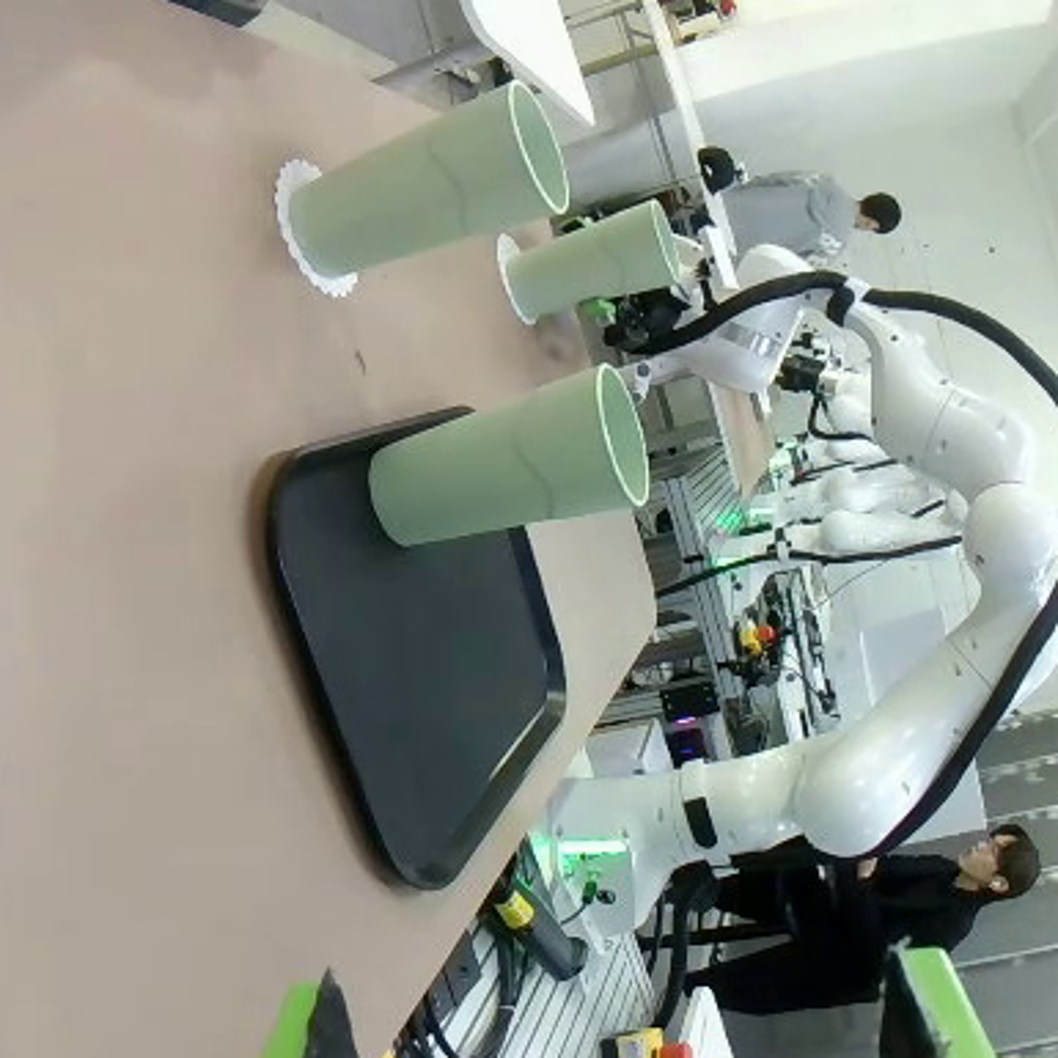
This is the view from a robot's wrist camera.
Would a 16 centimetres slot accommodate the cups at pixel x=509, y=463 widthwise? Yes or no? yes
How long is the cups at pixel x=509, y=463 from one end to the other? 17.1 centimetres
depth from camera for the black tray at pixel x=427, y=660 63.1 centimetres
